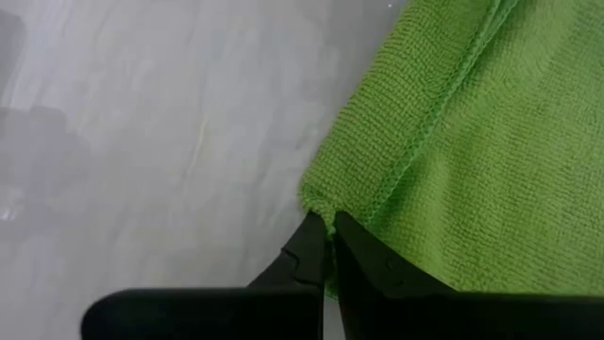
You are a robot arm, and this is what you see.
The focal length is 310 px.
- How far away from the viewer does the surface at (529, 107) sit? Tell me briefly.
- Looks like 12.0 cm.
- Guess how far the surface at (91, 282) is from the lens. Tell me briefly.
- Maybe 10.8 cm.
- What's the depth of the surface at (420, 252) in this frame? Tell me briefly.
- Roughly 10.9 cm from the viewpoint.
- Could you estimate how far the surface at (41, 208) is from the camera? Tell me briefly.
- Looks like 11.3 cm.
